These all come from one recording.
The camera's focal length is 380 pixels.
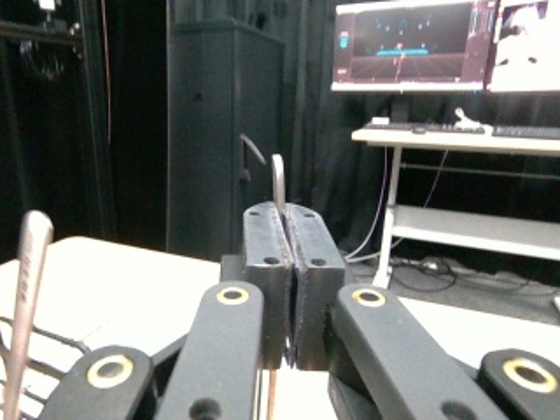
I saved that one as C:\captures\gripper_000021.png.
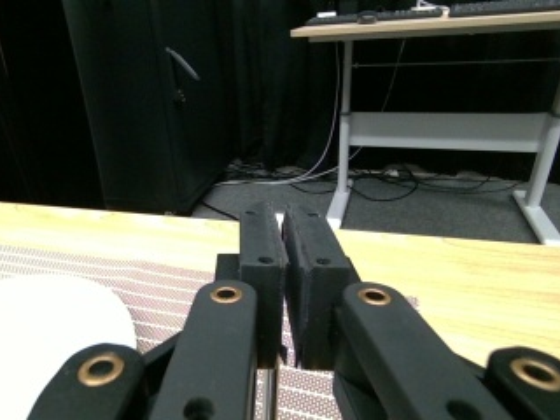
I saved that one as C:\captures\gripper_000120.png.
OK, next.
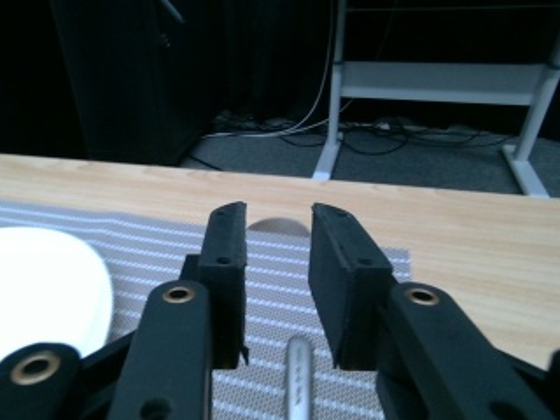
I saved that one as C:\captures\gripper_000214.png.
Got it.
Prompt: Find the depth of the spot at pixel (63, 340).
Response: 0.19 metres

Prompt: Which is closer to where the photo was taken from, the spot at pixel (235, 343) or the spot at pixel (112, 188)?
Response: the spot at pixel (235, 343)

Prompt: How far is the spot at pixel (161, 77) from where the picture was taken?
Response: 1.33 metres

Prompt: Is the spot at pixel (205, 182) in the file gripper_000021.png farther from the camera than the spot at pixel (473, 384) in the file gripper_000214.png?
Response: yes

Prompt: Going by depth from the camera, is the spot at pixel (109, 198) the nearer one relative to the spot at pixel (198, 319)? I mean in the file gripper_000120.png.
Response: no

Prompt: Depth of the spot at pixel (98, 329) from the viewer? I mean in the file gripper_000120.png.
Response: 0.23 metres

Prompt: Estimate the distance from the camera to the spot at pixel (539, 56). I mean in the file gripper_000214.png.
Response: 1.51 metres

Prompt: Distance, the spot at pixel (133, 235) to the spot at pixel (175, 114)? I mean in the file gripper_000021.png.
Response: 0.53 metres

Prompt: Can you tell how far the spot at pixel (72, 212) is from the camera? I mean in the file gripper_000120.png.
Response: 0.41 metres

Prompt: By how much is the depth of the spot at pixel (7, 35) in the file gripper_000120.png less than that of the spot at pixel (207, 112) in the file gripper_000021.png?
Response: 0.41 metres

